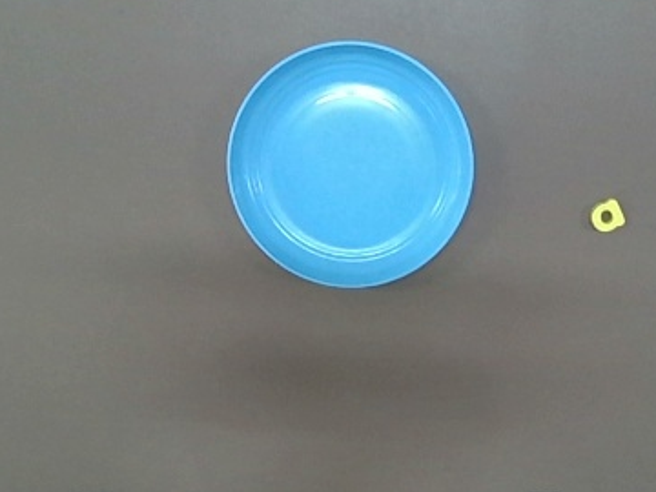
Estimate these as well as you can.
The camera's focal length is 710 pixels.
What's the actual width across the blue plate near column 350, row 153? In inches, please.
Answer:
Somewhere near 7.7 in.
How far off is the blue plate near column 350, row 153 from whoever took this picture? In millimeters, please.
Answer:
It's roughly 584 mm from the lens.
